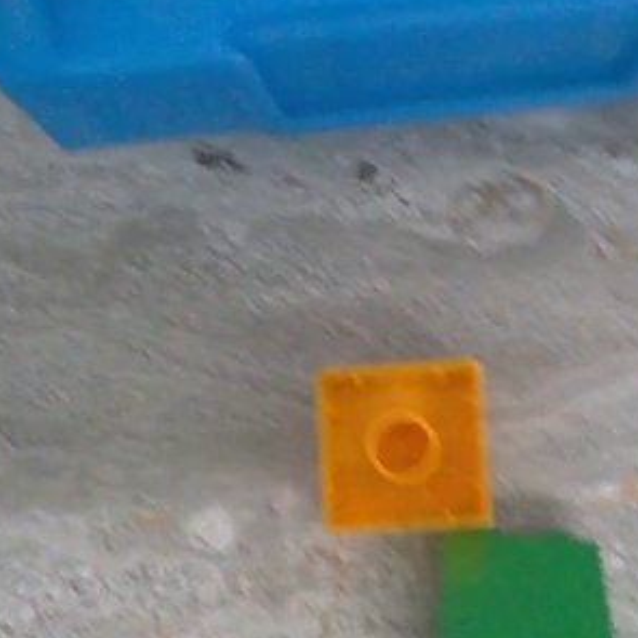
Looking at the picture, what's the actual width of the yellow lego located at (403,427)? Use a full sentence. The true width of the yellow lego located at (403,427) is 32 mm.
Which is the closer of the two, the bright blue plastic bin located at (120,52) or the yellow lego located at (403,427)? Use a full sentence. When the bright blue plastic bin located at (120,52) and the yellow lego located at (403,427) are compared by distance to the camera, the closer is the bright blue plastic bin.
